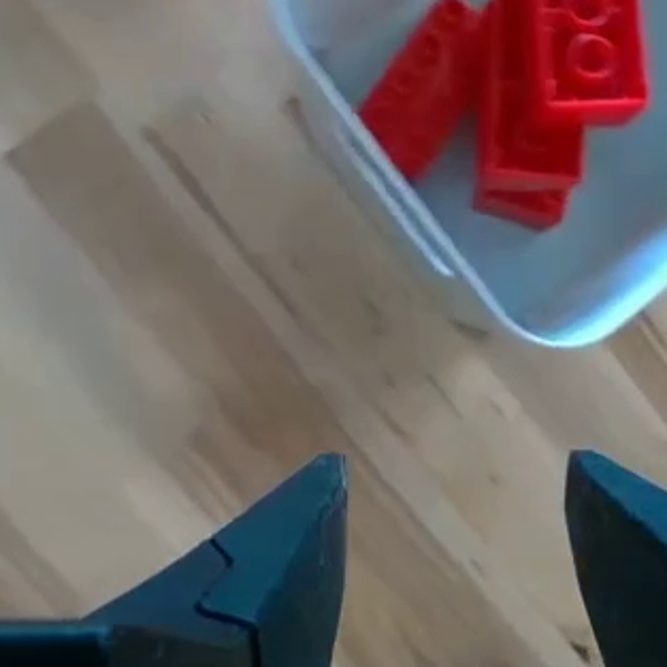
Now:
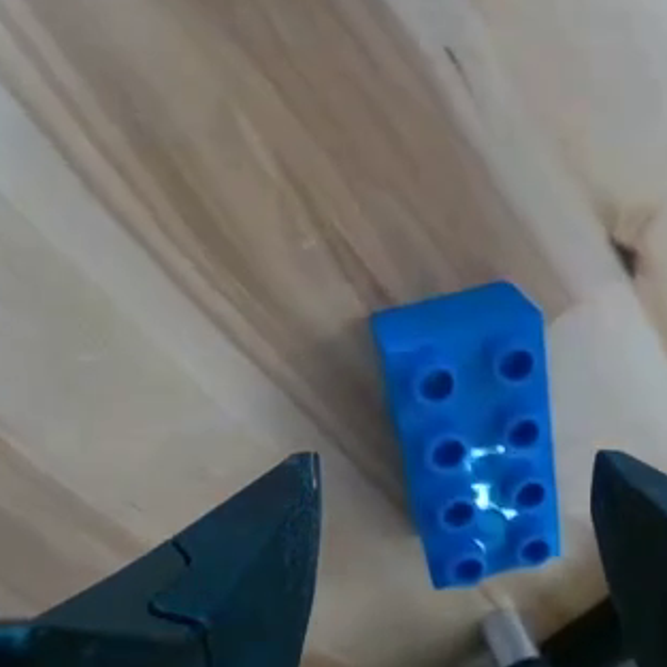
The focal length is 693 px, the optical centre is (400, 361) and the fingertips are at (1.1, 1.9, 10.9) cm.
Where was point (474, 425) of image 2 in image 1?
out of view
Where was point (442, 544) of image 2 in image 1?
out of view
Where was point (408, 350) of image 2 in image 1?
out of view
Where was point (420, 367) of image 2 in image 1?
out of view
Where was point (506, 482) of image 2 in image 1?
out of view
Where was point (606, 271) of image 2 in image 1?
[571, 662]
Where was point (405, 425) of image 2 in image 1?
out of view
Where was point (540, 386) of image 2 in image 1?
out of view
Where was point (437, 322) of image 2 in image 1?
out of view
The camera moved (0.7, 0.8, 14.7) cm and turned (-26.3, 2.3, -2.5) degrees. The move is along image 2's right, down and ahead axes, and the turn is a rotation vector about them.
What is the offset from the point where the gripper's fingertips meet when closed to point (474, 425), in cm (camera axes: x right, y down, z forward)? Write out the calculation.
Match in image 1: out of view, so can't triangulate
Depth by eye: about 14.0 cm
Right of the camera = (x - centre x) * depth / focal length = (474 - 400) * 14.0 / 693 = 1.5 cm
Down from the camera = (y - centre y) * depth / focal length = (425 - 361) * 14.0 / 693 = 1.3 cm
Offset = (right, down, depth) - fingertips = (1.5, 1.3, 14.0) - (1.1, 1.9, 10.9) = (0.4, -0.6, 3.1) cm
Between the fingers? no
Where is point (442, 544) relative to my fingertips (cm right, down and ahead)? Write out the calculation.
Match in image 1: out of view, so can't triangulate
Depth by eye: about 15.0 cm
Right of the camera = (x - centre x) * depth / focal length = (442 - 400) * 15.0 / 693 = 0.9 cm
Down from the camera = (y - centre y) * depth / focal length = (544 - 361) * 15.0 / 693 = 4.0 cm
Offset = (right, down, depth) - fingertips = (0.9, 4.0, 15.0) - (1.1, 1.9, 10.9) = (-0.2, 2.1, 4.1) cm
Between the fingers? no
